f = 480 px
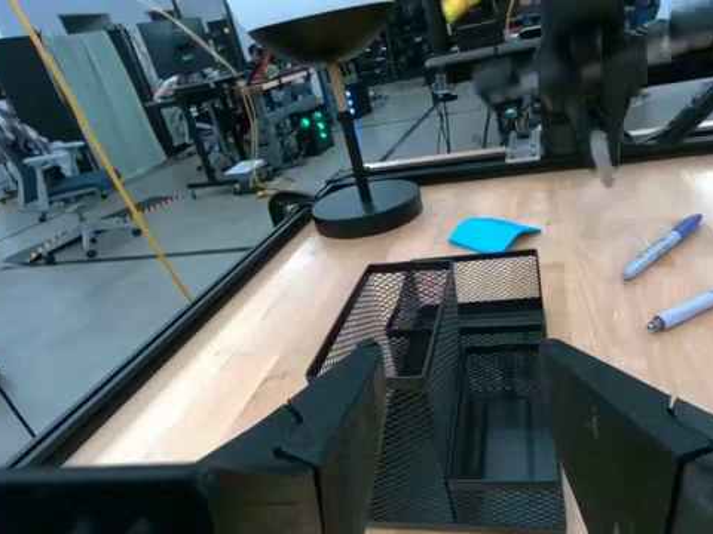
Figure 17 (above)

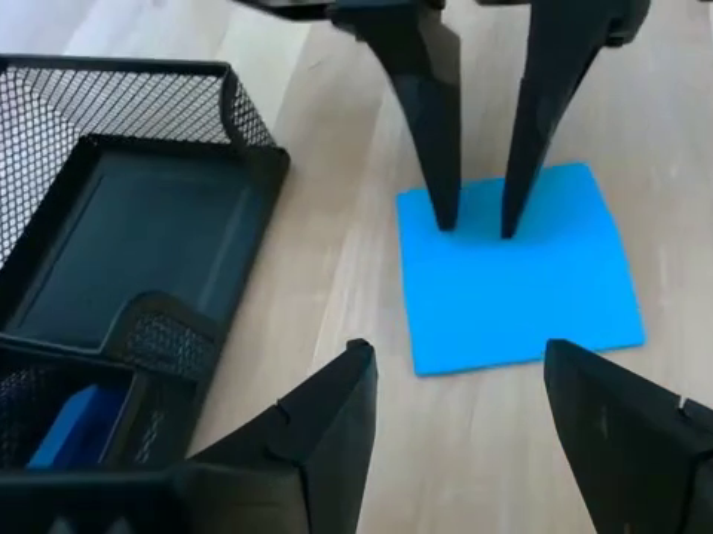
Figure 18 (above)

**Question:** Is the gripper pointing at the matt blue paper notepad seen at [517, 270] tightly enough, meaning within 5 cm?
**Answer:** Yes.

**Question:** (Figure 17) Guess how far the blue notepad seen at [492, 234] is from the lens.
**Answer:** 53.8 cm.

